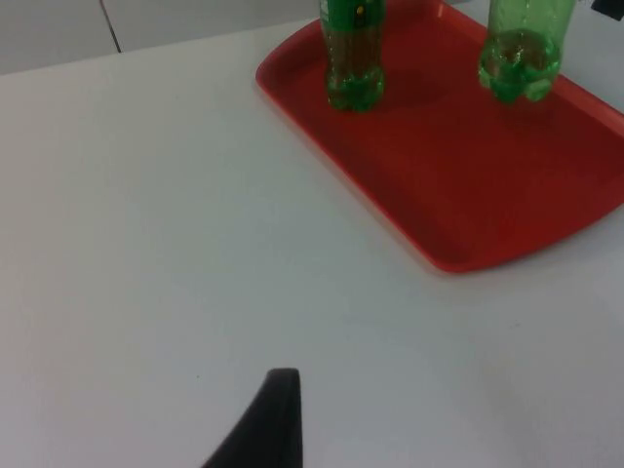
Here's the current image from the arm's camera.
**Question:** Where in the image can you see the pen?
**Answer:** not visible

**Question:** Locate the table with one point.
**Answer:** (146, 245)

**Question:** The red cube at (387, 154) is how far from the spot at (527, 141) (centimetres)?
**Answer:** red cube not visible

